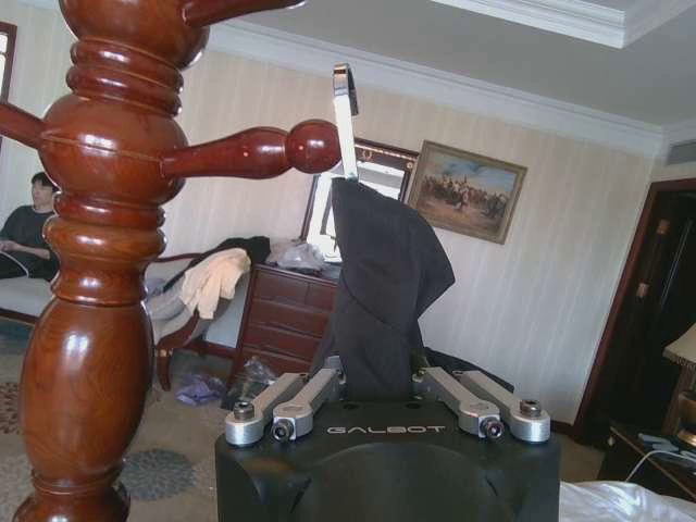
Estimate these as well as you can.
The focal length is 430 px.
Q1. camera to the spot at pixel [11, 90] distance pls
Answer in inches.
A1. about 127.2 inches

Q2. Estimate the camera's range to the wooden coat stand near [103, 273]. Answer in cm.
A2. about 27.5 centimetres

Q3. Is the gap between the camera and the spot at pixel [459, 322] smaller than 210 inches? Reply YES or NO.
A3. YES

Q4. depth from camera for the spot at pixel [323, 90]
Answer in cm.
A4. about 321.8 centimetres

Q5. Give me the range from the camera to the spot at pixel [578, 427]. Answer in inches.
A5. about 135.2 inches

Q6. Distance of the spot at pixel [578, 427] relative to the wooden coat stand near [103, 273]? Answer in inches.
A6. about 155.8 inches

